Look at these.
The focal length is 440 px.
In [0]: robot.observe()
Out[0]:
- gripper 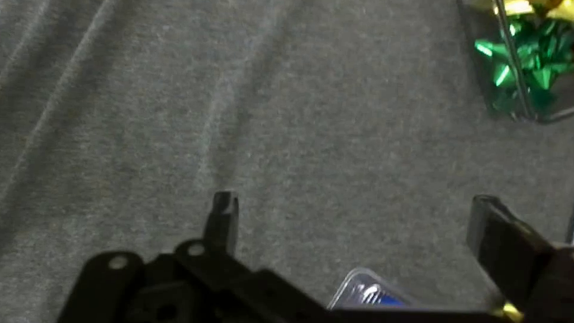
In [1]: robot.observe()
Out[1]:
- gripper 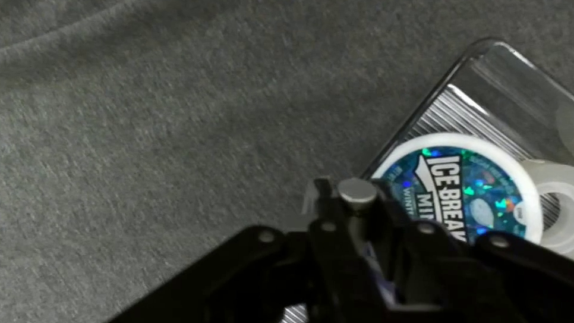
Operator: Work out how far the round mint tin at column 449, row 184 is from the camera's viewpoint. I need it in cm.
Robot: Approx. 20.6 centimeters
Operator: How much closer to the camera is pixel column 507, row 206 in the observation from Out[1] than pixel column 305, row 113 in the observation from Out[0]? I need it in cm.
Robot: 10.3 centimeters
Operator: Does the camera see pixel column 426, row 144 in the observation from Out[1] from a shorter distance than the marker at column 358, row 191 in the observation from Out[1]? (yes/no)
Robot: No
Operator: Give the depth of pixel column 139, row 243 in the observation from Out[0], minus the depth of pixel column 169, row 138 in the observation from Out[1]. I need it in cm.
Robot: 4.8 centimeters
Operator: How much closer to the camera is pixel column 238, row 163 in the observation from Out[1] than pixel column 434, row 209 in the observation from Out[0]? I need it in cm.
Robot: 6.2 centimeters
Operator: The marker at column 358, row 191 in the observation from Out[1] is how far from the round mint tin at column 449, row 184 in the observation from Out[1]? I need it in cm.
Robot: Approx. 7.3 centimeters
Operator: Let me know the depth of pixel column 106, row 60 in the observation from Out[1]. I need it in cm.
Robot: Approx. 24.1 centimeters
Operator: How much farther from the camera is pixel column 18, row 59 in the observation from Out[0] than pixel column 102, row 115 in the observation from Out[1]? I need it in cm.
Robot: 3.8 centimeters
